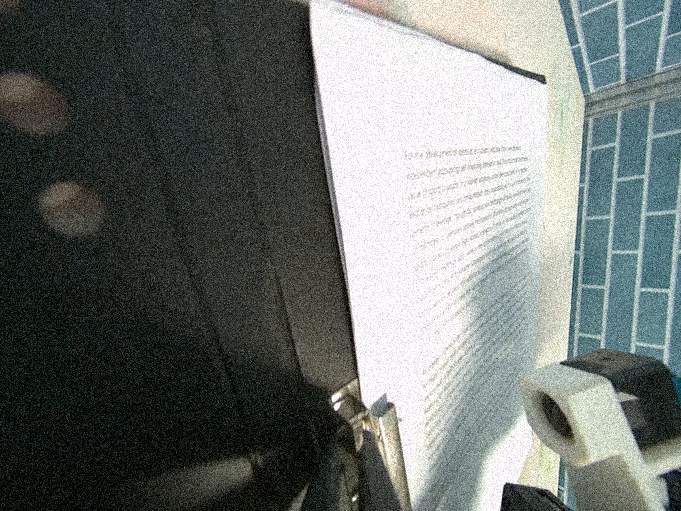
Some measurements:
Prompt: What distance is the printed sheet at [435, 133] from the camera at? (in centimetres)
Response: 13.3 cm.

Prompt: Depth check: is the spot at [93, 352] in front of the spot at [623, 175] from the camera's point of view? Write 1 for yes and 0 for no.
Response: 1

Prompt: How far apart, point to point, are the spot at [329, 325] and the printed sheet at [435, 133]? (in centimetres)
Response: 9.6 cm.

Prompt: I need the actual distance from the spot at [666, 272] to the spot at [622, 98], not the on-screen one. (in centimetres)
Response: 30.2 cm.

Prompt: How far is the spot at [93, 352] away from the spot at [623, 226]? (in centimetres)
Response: 75.2 cm.

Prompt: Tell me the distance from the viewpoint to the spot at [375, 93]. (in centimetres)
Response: 10.2 cm.

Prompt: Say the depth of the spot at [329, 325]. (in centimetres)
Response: 9.1 cm.

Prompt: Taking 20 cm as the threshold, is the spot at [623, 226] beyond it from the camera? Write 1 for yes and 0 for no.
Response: 1

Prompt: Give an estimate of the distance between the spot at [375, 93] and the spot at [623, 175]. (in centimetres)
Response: 68.0 cm.

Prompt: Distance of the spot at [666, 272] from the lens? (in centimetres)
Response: 48.6 cm.

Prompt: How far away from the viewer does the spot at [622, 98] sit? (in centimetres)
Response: 52.7 cm.

